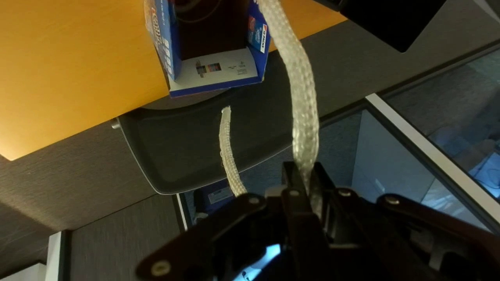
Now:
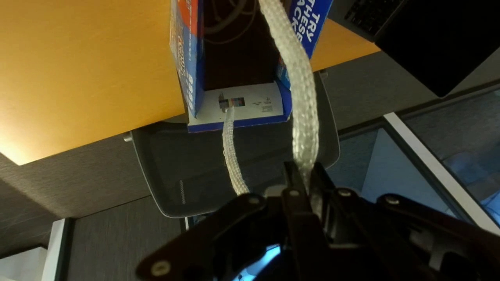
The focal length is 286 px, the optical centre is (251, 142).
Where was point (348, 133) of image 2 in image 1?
[333, 117]
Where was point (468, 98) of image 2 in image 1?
[443, 73]
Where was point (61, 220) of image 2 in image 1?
[58, 233]
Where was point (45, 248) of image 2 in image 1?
[44, 264]
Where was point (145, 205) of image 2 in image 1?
[141, 209]
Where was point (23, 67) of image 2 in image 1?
[6, 58]
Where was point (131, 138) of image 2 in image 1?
[119, 125]
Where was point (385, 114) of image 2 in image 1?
[367, 96]
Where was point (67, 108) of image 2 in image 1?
[53, 98]
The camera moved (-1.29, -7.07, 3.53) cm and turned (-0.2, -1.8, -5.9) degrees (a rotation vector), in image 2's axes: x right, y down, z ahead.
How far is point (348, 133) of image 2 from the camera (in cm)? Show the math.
Same point in image 1: (333, 117)
Lens distortion: small
With the camera's turn undone = (333, 117) rotated by (0.2, 1.8, 5.9) degrees = (345, 125)
Shift in y = 125 − 133 = -8 px, too small to triangulate
Depth ≈ 256.7 cm
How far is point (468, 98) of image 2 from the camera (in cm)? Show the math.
Same point in image 1: (443, 73)
Lens distortion: small
With the camera's turn undone = (443, 73) rotated by (0.2, 1.8, 5.9) degrees = (463, 91)
Shift in y = 91 − 98 = -7 px, too small to triangulate
Depth ≈ 265.0 cm
